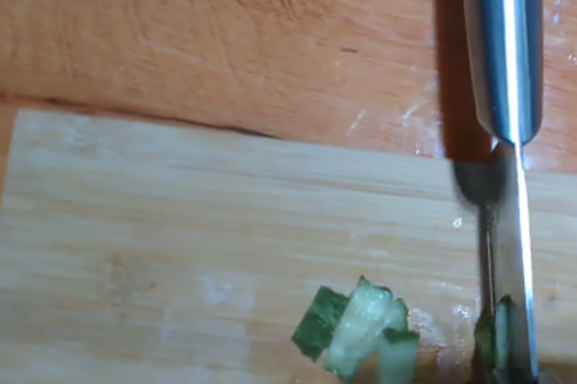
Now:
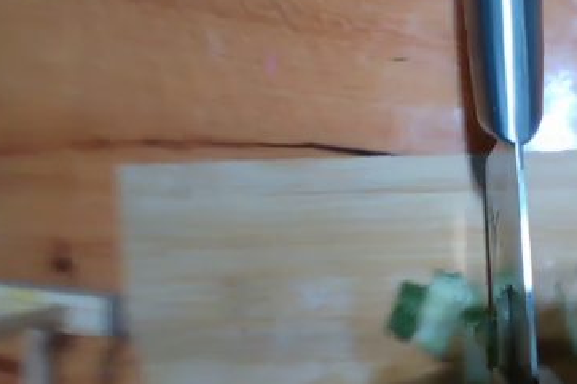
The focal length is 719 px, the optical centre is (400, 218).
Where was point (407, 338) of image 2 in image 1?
[316, 352]
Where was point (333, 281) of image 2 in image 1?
[238, 280]
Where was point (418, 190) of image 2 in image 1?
[350, 189]
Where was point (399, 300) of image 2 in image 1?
[312, 308]
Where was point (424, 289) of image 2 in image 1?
[346, 299]
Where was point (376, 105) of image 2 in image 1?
[317, 95]
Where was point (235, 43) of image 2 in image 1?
[169, 6]
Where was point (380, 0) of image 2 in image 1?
out of view
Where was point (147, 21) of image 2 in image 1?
out of view
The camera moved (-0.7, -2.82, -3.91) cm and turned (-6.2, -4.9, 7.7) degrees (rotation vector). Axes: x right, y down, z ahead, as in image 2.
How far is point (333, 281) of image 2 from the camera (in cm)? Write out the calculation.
In image 1: (238, 280)
Lens distortion: small
Corrected for the turn = (238, 280) rotated by (6.2, 4.9, -7.7) degrees = (306, 219)
Shift in y = 219 - 281 = -62 px
Pixels from centre = 219 - 218 = 1 px
Depth = (focal length * move down - pixels from centre * move ahead) / shift = (719 * (-2.82) - 1 * (-3.91)) / (-62) = (-2027.58 - (-3.91)) / (-62) = -2023.67 / (-62) = 32.6 cm
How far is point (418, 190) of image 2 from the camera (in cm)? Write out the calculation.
In image 1: (350, 189)
Lens distortion: small
Corrected for the turn = (350, 189) rotated by (6.2, 4.9, -7.7) degrees = (403, 114)
Shift in y = 114 - 190 = -76 px
Pixels from centre = 114 - 218 = -104 px
Depth = (focal length * move down - pixels from centre * move ahead) / shift = (719 * (-2.82) - (-104) * (-3.91)) / (-76) = (-2027.58 - 406.64) / (-76) = -2434.22 / (-76) = 32.0 cm
